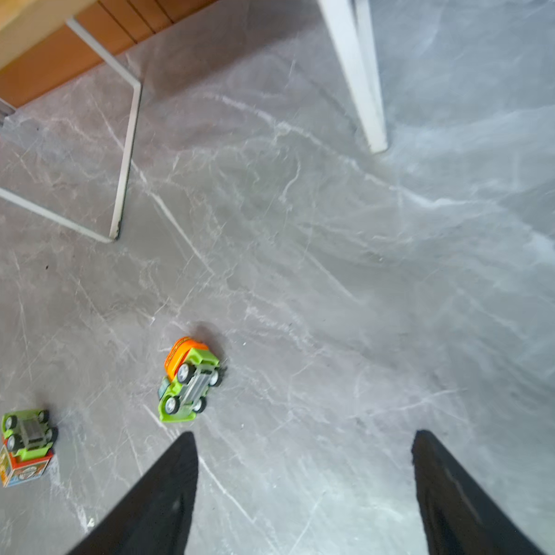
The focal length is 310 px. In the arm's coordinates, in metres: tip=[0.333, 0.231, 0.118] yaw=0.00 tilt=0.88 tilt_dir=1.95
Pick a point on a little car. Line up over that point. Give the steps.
Little car: pixel (30, 436)
Spot straight below the gripper: (374, 413)
Offset right in the picture ≈ -0.300 m
Offset up in the picture ≈ -0.022 m
Picture right, in the arm's axes = (cos(yaw), sin(yaw)) = (cos(0.00), sin(0.00)) = (1.000, 0.000)
Picture up, in the arm's axes = (-sin(yaw), cos(yaw)) = (0.000, 1.000)
Move = offset right × picture right + offset up × picture up = -0.300 × (1.000, 0.000) + (-0.022) × (0.000, 1.000) = (-0.300, -0.022) m
New position = tip + move = (0.333, 0.231) + (-0.300, -0.022) = (0.033, 0.209) m
Distance to move = √((-0.300)² + (-0.022)²) = 0.301 m
Lined up to begin with (within 0.02 m)? 0.301 ≥ 0.02, so no
